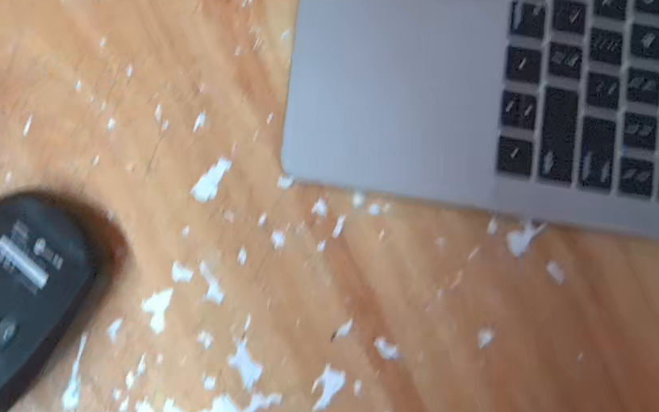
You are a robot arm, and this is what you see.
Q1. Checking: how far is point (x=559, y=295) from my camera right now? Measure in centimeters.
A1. 27.0 centimeters.

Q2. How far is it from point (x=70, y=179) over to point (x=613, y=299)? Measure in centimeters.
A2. 24.6 centimeters.

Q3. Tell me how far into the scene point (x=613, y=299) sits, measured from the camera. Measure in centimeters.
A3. 27.8 centimeters.

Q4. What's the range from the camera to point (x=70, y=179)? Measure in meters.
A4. 0.214 meters.

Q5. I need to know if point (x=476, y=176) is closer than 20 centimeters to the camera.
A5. Nope.

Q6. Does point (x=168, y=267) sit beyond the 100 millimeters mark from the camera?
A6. Yep.

